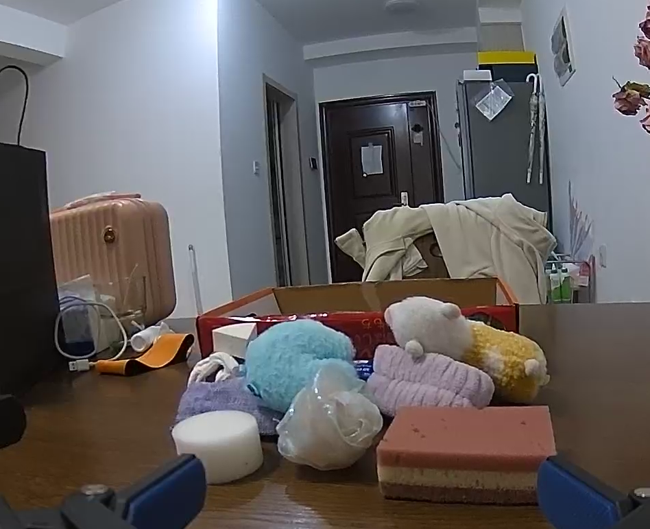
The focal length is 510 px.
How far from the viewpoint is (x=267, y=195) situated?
12.567 feet

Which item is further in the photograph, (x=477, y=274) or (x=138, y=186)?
(x=138, y=186)

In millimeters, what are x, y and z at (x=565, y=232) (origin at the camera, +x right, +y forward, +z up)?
(1306, 2588, 209)

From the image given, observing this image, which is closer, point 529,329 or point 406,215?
point 529,329

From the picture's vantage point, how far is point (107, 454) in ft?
1.171

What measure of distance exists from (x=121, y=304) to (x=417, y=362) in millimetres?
587

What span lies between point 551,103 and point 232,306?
2.683 m

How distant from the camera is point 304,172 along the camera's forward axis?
475.6 centimetres

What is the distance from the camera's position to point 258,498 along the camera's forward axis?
0.280m

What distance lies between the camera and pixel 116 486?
0.992 ft

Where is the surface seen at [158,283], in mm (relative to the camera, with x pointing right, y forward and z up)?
(-296, 873, -26)

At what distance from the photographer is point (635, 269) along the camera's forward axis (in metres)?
1.447

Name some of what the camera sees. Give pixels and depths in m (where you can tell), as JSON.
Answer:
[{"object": "lilac towel roll", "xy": [430, 387], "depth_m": 0.341}, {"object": "white round sponge", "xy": [219, 445], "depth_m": 0.302}, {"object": "pink layered sponge", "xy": [465, 452], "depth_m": 0.248}, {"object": "red cardboard box", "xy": [345, 318]}, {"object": "clear crumpled bag", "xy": [331, 418]}, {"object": "blue plush", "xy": [297, 356], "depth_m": 0.367}]

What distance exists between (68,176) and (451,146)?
340.4cm

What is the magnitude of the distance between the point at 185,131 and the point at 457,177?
108.17 inches

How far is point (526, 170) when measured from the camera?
9.911 feet

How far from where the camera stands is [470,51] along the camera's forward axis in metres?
4.590

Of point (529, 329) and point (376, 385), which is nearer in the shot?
point (376, 385)
